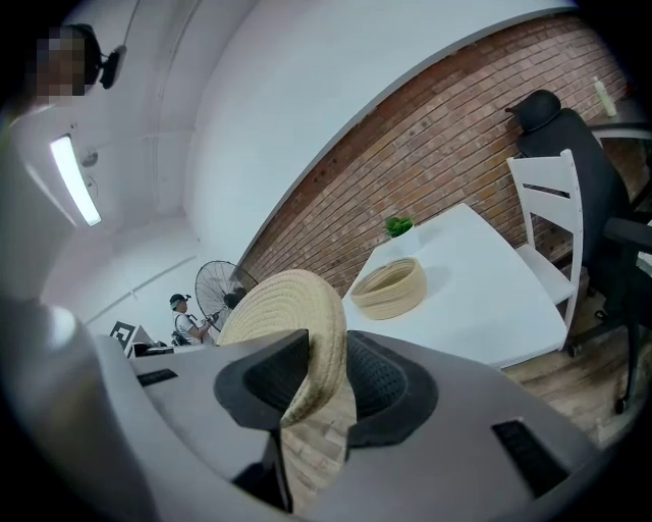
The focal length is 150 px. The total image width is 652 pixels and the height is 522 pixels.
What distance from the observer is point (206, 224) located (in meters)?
2.025

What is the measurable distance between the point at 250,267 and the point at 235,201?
1028mm

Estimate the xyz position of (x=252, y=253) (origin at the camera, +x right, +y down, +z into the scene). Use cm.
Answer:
(-97.1, -6.9, 188.7)

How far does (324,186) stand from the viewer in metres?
1.019

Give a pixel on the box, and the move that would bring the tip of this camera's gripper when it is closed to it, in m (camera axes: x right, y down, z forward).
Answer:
(389, 289), offset (0.151, 0.017, 0.229)

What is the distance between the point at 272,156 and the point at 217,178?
949 mm

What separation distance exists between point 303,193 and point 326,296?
1.153m

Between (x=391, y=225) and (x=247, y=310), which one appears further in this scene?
(x=391, y=225)

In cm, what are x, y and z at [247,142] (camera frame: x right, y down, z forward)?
(-64.5, -94.0, 98.9)

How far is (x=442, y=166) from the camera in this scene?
2.056 feet

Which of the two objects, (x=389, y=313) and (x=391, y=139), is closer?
(x=389, y=313)

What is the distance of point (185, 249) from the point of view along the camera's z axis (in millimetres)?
2261

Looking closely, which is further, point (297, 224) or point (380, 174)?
point (297, 224)

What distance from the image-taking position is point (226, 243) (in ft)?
6.188

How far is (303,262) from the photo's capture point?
4.845 ft

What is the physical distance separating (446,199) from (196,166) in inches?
107.35

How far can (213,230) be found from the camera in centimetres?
196.0

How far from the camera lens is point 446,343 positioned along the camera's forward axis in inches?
8.31
